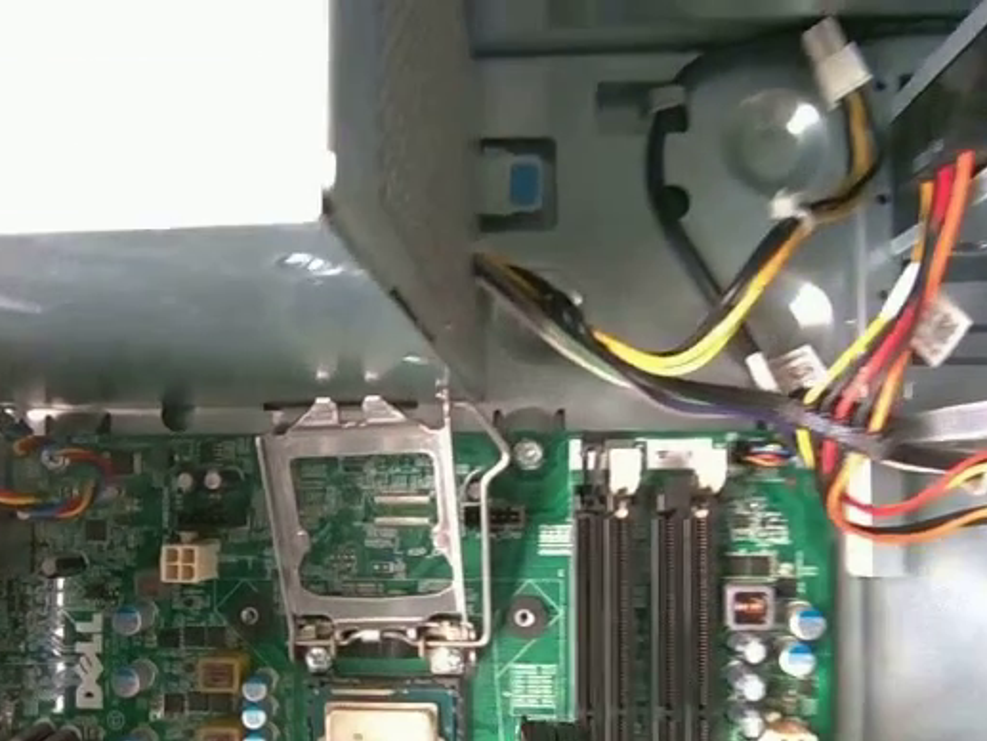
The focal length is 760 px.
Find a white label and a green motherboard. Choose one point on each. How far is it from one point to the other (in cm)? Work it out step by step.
White label: pixel (945, 323), depth ≈ 17.0 cm
Green motherboard: pixel (661, 592), depth ≈ 19.5 cm
Difference across the image ≈ 8.8 cm
Depth difference = 19.5 - 17.0 = 2.5 cm
Total distance = √(difference across the image² + depth difference²) = √(8.8² + 2.5²) = 9.1 cm
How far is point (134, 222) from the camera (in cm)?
6.4
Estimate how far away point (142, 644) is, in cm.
20.6
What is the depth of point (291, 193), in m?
0.062
